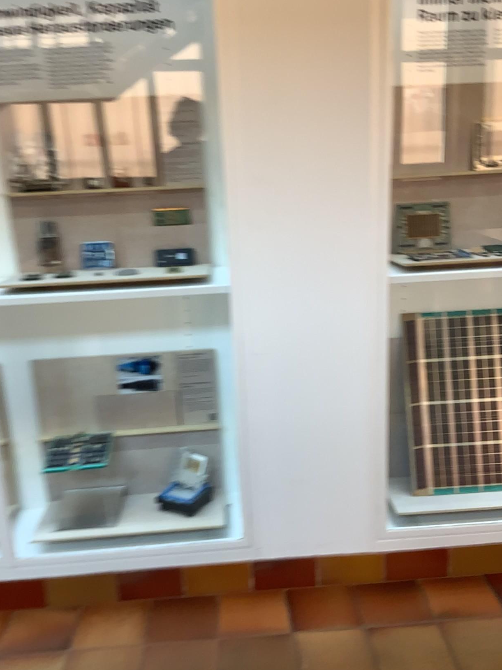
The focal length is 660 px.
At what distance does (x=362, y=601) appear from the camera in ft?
7.77

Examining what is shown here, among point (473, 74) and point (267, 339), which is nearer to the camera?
point (267, 339)

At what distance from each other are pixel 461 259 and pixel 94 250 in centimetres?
134

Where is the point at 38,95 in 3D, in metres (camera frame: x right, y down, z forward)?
(-0.74, -0.84, 2.31)

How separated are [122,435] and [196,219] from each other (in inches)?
35.8

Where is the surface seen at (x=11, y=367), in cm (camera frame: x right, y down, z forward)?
(-93, 13, 258)

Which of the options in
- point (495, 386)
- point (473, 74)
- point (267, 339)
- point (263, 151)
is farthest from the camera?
point (495, 386)

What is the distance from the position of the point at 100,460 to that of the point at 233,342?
84cm

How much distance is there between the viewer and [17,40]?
226cm

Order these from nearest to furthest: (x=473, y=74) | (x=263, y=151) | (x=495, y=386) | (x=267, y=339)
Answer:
1. (x=263, y=151)
2. (x=267, y=339)
3. (x=473, y=74)
4. (x=495, y=386)

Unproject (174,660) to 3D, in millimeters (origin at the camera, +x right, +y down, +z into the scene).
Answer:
(-245, 1041, 2138)

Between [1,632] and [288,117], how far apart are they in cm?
196

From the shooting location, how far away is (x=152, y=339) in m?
2.58

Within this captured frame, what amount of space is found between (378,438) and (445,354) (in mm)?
457

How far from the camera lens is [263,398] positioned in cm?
228

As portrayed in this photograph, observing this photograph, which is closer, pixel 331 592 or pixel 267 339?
pixel 267 339

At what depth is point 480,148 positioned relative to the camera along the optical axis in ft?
7.99

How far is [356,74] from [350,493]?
4.65ft

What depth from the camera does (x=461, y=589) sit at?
7.90ft

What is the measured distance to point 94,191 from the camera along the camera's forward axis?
7.81ft

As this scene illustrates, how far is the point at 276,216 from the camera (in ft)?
6.92

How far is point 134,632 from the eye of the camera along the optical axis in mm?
2265
